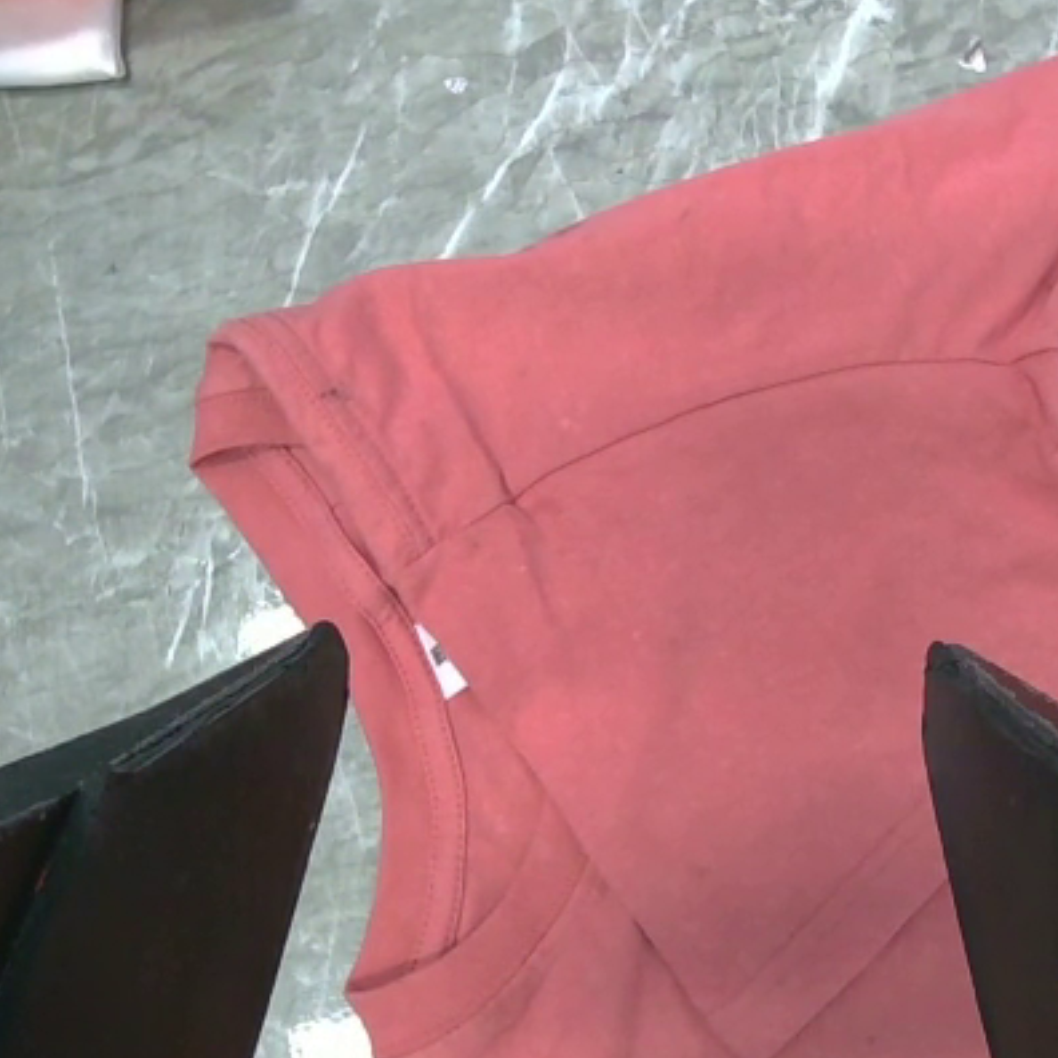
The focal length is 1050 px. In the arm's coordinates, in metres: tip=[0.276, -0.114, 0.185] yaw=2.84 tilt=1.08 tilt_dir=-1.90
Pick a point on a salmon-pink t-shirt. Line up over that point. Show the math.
Salmon-pink t-shirt: pixel (685, 463)
Going straight down, the gripper lands at: (629, 709)
Gap right in the image ≈ 0.016 m
Gap up in the image ≈ 0.076 m
Image right, in the arm's axes = (cos(yaw), sin(yaw)) = (cos(2.84), sin(2.84)) = (-0.955, 0.297)
Image up, in the arm's axes = (-sin(yaw), cos(yaw)) = (-0.297, -0.955)
Move = gap right × image right + gap up × image up = 0.016 × (-0.955, 0.297) + 0.076 × (-0.297, -0.955) = (-0.038, -0.068) m
New position = tip + move = (0.276, -0.114) + (-0.038, -0.068) = (0.238, -0.182) m
Length of the move = √((-0.038)² + (-0.068)²) = 0.078 m
Already lined up (within 0.02 m)? 0.078 ≥ 0.02, so no
